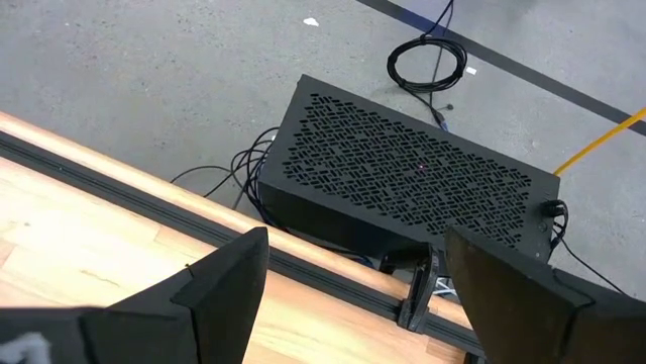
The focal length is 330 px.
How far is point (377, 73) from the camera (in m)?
1.375
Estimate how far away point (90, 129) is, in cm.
115.9
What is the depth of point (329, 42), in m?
1.370
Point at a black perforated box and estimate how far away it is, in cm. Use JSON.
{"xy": [373, 178], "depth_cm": 64.2}
